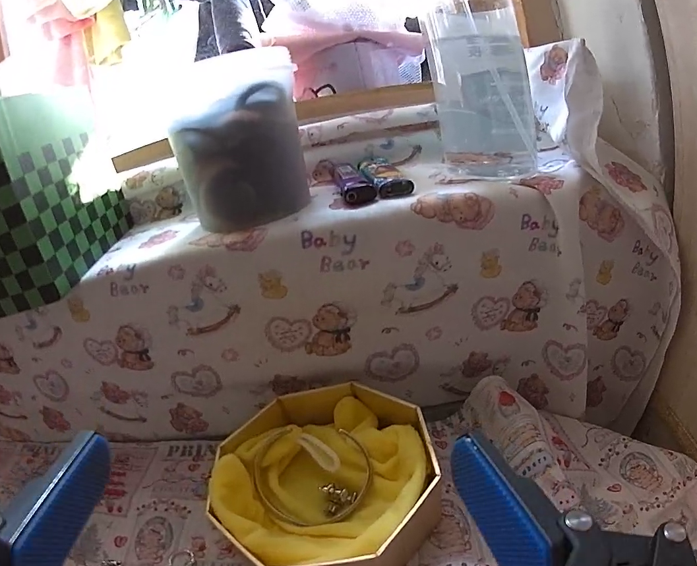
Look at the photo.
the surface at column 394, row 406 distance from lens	8.9 inches
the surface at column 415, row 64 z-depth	16.3 inches
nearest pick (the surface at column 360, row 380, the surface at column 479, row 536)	the surface at column 479, row 536
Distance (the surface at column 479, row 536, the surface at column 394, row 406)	3.6 inches
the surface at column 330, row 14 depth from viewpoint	13.4 inches
